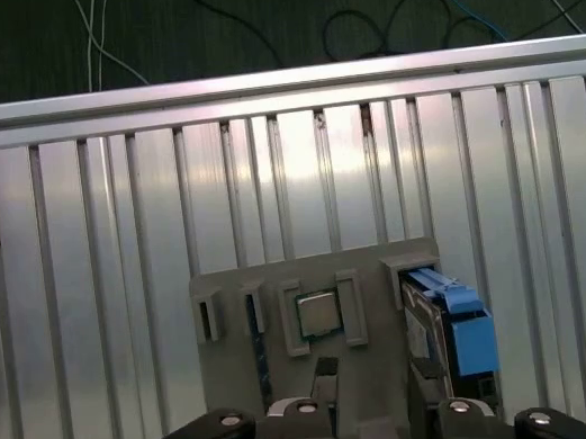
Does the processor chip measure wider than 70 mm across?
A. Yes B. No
B

